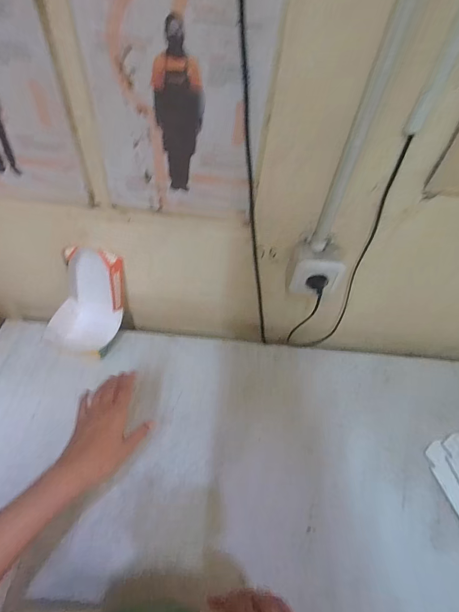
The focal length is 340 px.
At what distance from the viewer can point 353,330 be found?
0.73 metres

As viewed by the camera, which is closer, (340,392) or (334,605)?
(334,605)

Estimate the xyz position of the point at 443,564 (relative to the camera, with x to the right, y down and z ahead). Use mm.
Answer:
(305, 369, 475)

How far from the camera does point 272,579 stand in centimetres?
44.2

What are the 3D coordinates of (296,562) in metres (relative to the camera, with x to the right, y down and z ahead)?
(0.093, 0.355, 0.460)

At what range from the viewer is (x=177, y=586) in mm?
421

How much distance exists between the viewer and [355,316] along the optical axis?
0.72 m

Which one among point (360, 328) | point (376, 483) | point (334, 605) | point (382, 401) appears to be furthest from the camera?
point (360, 328)

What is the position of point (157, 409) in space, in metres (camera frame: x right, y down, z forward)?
(-0.123, 0.178, 0.574)

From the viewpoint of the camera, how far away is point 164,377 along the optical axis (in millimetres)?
613

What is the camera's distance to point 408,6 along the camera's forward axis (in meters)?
0.33

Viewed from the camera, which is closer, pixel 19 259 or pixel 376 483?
pixel 376 483

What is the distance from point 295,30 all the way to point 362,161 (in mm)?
174

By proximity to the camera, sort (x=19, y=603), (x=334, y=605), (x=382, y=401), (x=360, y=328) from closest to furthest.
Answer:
(x=19, y=603) < (x=334, y=605) < (x=382, y=401) < (x=360, y=328)

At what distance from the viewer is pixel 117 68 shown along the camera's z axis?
383 millimetres

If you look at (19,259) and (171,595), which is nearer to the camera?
(171,595)

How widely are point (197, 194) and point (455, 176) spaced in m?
0.35

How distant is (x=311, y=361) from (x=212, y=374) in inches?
7.89

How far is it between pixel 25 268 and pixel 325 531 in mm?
688

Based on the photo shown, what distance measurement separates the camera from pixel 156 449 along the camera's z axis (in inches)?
21.02

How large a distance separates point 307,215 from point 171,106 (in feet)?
0.79

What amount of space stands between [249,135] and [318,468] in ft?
1.64

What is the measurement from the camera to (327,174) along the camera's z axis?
471 mm
